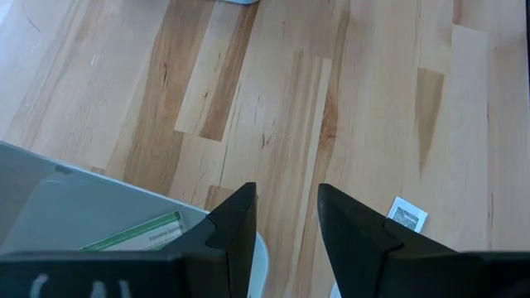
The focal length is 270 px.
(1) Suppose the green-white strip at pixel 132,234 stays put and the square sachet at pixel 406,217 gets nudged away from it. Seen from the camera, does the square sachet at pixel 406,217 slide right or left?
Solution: Right.
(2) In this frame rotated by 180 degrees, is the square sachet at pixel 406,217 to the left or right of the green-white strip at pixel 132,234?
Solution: Left.
